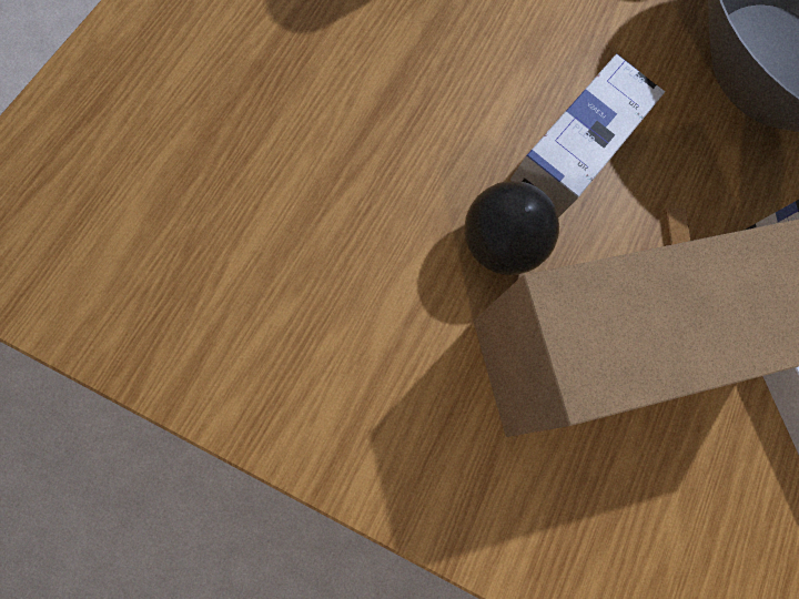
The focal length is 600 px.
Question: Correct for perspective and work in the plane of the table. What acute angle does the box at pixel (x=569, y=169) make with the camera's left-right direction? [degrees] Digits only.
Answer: 50

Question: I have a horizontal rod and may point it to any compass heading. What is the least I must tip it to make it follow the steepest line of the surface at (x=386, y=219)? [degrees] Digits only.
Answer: 0

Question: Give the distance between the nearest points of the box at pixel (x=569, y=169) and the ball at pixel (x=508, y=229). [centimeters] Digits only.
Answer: 2

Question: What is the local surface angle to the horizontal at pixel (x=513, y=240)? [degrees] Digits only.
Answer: 39

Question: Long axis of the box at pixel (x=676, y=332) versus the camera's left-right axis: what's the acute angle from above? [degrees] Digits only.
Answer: 14

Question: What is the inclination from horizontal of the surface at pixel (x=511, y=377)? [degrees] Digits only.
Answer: 90

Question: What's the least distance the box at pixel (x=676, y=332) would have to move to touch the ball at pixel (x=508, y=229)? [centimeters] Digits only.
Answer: 2

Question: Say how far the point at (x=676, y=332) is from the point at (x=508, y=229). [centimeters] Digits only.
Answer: 12

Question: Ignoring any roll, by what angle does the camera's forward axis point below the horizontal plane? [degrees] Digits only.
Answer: 72

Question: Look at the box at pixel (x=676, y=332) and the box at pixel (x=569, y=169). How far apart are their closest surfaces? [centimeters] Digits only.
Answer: 7

